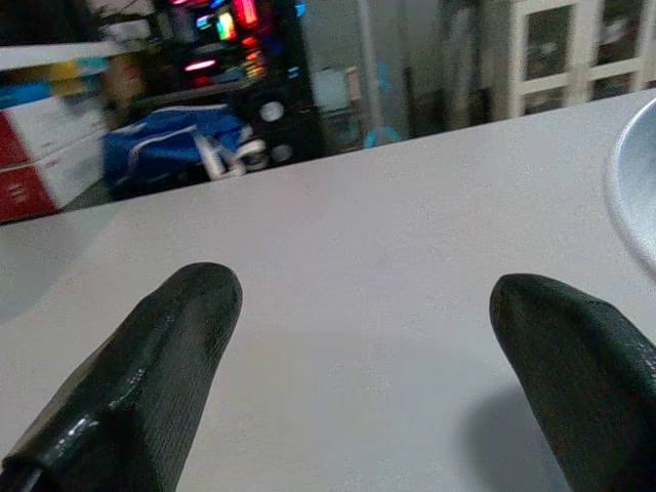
**Which is closer: the surface at (220, 156), the surface at (578, 327)?**
surface at (578, 327)

**I want to know how far the surface at (142, 120) is from the camera. [centimetres]**
93.1

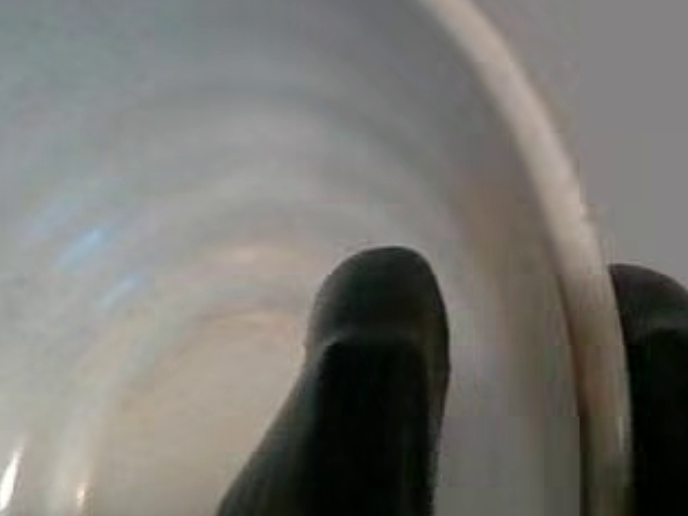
**Which is closer: the surface at (321, 98), the surface at (175, 452)?**
surface at (321, 98)

**I want to know how far the surface at (202, 251) is from the camera. [centimetres]**
15.7

